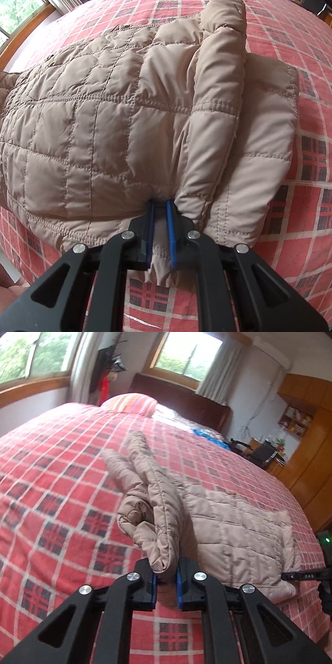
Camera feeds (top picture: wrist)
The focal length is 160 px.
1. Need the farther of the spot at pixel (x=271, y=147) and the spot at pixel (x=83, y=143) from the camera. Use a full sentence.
Depth comparison of the spot at pixel (x=271, y=147) and the spot at pixel (x=83, y=143): the farther is the spot at pixel (x=83, y=143).
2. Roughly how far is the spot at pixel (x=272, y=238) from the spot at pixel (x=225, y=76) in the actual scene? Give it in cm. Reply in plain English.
Straight-line distance, the spot at pixel (x=272, y=238) to the spot at pixel (x=225, y=76): 14.0 cm.
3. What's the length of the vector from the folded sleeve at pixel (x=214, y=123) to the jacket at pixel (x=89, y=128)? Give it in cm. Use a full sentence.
Taking depth into account, the folded sleeve at pixel (x=214, y=123) and the jacket at pixel (x=89, y=128) are 8.9 cm apart.
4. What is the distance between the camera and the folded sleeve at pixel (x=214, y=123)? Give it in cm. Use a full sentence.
The estimated depth of the folded sleeve at pixel (x=214, y=123) from the camera is 9.1 cm.
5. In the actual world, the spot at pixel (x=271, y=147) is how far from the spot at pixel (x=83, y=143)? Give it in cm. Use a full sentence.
The distance from the spot at pixel (x=271, y=147) to the spot at pixel (x=83, y=143) is 13.6 cm.
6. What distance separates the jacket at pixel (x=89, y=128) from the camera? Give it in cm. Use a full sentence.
The range from the camera to the jacket at pixel (x=89, y=128) is 10.7 cm.
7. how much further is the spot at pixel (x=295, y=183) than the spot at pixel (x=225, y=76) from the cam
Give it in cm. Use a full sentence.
Compared with the spot at pixel (x=225, y=76), the spot at pixel (x=295, y=183) is farther from the lens by 2.4 cm.
